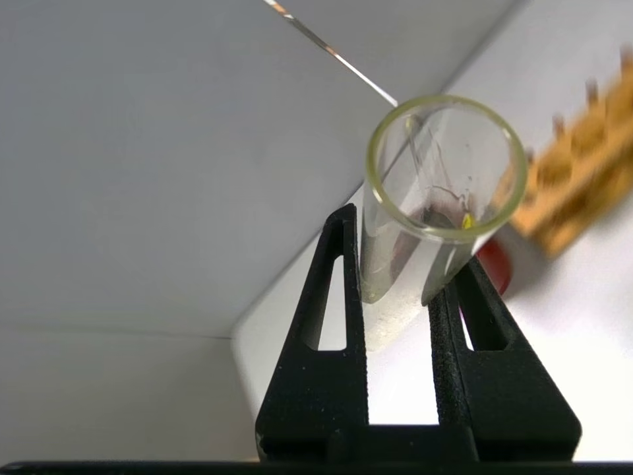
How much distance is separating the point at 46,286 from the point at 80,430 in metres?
0.178

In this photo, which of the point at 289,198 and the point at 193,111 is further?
the point at 289,198

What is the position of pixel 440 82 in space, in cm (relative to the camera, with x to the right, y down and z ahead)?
(13.6, -17.0, 45.2)

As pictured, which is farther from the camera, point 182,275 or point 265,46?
point 182,275

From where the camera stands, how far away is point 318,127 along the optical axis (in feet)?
1.427

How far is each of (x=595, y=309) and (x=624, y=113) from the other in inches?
5.96

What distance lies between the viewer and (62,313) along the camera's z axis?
1.583 ft

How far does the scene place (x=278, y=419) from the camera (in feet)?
0.235

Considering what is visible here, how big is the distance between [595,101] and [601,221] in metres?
0.108

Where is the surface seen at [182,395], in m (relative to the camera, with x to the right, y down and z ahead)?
(-0.176, 0.210, 0.583)

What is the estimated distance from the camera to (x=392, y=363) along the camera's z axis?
1.424 feet

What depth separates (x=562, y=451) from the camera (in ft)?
0.208

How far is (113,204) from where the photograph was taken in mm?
409

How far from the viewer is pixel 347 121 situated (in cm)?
44.3

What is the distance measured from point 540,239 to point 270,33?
0.281 m

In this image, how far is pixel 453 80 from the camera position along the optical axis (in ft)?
1.491

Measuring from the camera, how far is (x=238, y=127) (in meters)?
0.400

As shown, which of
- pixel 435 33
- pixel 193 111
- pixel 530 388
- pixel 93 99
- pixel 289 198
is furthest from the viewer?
pixel 289 198

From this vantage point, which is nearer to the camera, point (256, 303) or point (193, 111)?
point (193, 111)

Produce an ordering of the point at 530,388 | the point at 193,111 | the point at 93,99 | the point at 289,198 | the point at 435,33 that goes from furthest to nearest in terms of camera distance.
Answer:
the point at 289,198, the point at 435,33, the point at 193,111, the point at 93,99, the point at 530,388

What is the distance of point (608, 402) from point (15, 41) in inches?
19.06

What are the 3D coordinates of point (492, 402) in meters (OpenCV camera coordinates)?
(0.030, 0.028, 0.069)

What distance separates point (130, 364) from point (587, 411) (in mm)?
510
